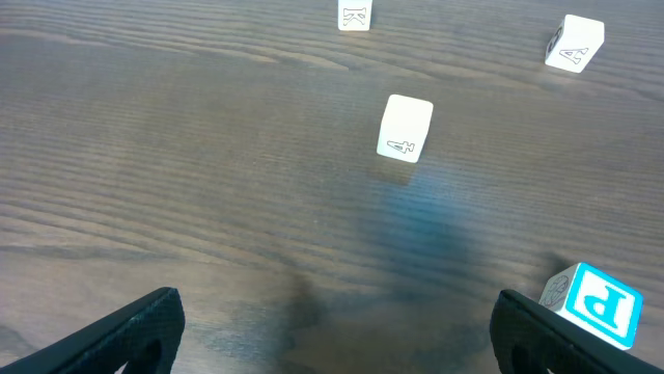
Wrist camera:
### You're trying to reach the block at pixel x=588, y=297. Move left or right?
A: right
B: left
A

### How far forward along the gripper's pointing direction does the block at pixel x=588, y=297 sit relative to the gripper's fingertips?
A: 18 cm
B: 34 cm
C: 5 cm
D: 9 cm
C

